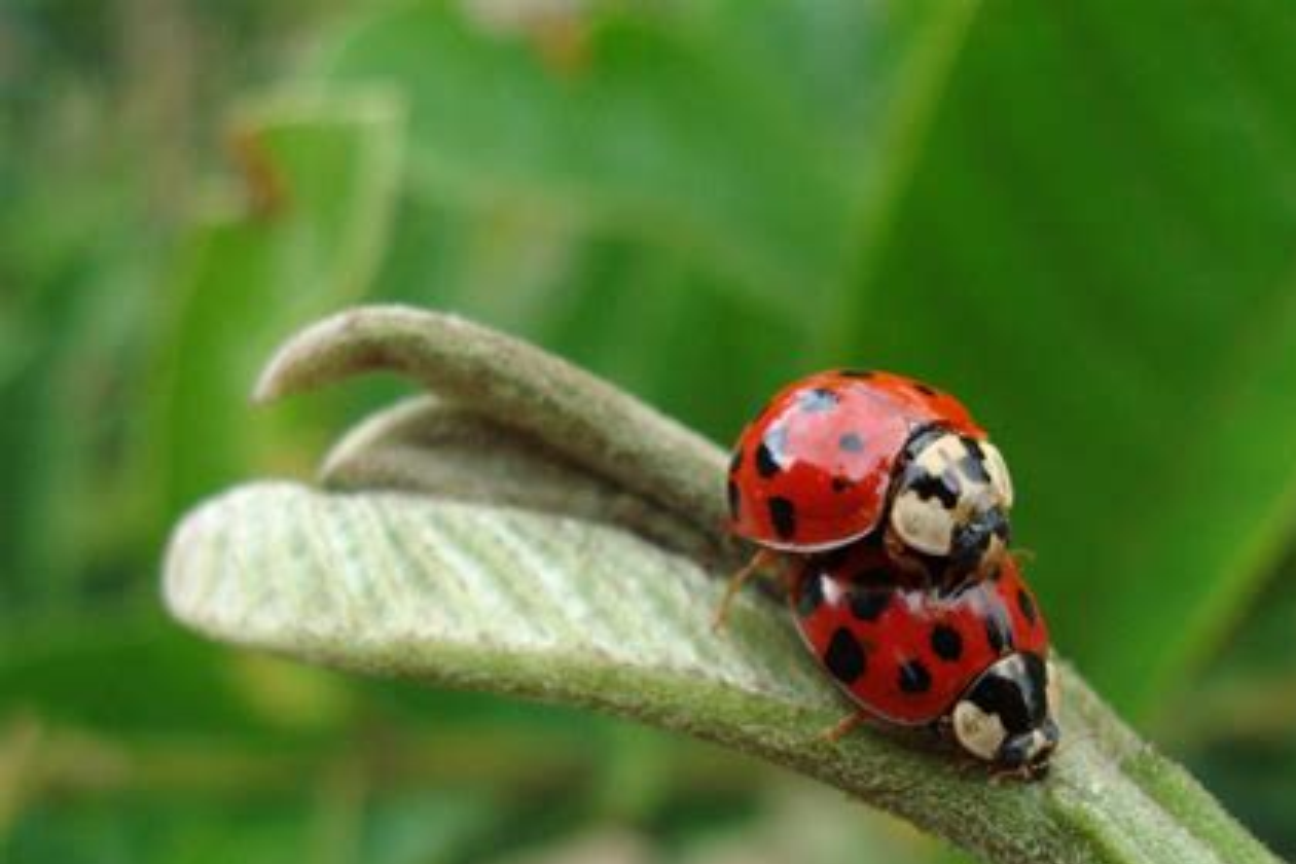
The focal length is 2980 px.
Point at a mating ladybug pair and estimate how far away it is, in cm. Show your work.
Position in the image: (899, 560)
Edges: (794, 384), (1032, 772)
Size in the image = sqrt((1032 - 794)**2 + (772 - 384)**2) = 455 px
Physical size ~ 1.0 cm
Distance = focal length * physical size / size in the image = 2980 * 1.0 / 455 = 6.5 cm
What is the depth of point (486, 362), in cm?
5.9
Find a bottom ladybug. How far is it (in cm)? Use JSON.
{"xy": [936, 652], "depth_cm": 6.5}
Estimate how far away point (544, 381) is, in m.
0.06
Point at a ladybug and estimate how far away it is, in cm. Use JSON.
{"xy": [871, 476], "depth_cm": 6.8}
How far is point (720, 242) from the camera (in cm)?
10.0
